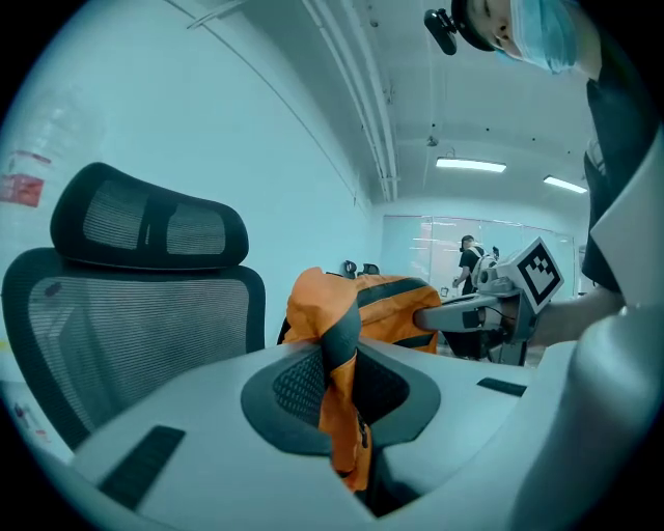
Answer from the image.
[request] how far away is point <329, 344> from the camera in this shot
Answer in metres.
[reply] 0.084 metres
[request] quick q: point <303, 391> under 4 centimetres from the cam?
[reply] no
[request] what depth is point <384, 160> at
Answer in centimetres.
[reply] 224.3 centimetres
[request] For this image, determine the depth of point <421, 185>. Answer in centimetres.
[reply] 328.2 centimetres
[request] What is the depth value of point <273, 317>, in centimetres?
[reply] 102.1 centimetres
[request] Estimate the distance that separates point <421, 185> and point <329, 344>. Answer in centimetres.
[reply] 428.7 centimetres
